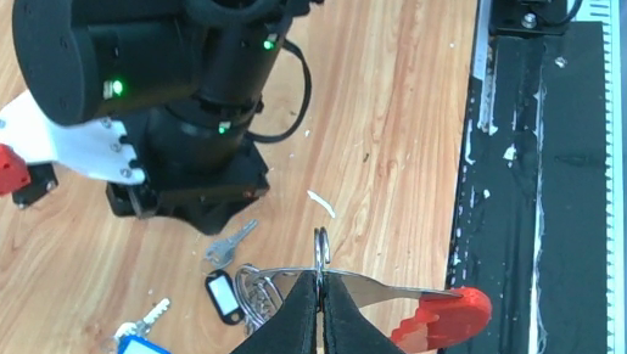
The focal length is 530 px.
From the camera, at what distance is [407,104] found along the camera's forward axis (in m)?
0.49

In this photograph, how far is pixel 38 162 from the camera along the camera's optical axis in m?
0.27

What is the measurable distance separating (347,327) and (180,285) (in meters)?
0.36

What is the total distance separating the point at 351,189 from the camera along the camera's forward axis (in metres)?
0.46

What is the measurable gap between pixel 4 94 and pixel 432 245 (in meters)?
0.45

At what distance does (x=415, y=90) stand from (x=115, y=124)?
28.5 centimetres

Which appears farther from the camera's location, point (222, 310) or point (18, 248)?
point (18, 248)

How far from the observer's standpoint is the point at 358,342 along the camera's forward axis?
0.294 feet

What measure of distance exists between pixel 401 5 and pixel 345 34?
0.07m

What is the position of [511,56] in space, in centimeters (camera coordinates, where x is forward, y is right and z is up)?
(49.7, 18.6, 11.2)

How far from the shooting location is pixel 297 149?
478 millimetres

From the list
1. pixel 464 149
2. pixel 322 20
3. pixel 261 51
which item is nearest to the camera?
pixel 261 51

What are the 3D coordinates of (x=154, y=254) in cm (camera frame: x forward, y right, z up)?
(44.8, -13.6, -6.7)

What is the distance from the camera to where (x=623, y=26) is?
49.7 centimetres

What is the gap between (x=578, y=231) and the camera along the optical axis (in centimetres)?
41.3

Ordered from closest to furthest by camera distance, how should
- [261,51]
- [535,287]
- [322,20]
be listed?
[261,51]
[535,287]
[322,20]

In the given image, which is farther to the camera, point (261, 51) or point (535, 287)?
point (535, 287)

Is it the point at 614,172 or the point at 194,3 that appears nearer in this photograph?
the point at 194,3

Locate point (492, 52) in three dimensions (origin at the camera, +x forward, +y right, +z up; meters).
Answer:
(0.502, 0.169, 0.117)

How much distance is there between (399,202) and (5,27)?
47.1 centimetres

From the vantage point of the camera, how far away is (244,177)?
33.5 cm

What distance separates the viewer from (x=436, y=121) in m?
0.48

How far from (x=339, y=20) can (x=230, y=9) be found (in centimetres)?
32.3
